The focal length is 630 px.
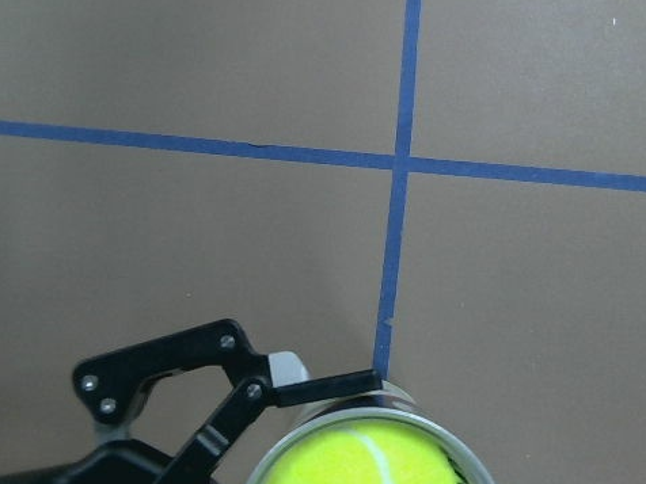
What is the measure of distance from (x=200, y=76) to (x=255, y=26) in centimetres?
5.2

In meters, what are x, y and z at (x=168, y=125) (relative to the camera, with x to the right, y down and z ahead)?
(-0.105, -0.080, 0.429)

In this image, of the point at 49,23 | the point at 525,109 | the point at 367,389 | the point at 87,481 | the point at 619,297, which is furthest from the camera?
the point at 49,23

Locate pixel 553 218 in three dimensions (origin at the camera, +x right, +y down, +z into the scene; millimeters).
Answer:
(147, -15, 400)

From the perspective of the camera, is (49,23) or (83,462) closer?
(83,462)

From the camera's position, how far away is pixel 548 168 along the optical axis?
15.97 inches

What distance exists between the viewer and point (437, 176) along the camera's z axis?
41.0 centimetres

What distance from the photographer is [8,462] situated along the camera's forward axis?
0.40 m

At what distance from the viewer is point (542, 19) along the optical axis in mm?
424

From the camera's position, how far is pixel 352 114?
0.42 meters

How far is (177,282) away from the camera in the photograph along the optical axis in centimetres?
40.9

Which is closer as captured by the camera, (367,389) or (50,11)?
(367,389)

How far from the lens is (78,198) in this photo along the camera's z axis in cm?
42.4

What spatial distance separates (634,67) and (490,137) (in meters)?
0.11

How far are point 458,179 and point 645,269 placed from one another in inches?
5.07

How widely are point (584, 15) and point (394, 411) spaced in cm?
33.7

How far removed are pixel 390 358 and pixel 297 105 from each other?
179mm

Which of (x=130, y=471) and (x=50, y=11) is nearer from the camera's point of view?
(x=130, y=471)

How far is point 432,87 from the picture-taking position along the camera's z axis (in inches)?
16.56

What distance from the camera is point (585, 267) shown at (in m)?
0.39

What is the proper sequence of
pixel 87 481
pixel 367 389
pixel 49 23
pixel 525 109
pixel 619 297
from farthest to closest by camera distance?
1. pixel 49 23
2. pixel 525 109
3. pixel 619 297
4. pixel 367 389
5. pixel 87 481

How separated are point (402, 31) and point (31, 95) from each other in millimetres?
261

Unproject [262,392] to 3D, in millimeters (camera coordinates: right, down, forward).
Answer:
(-20, 50, 208)
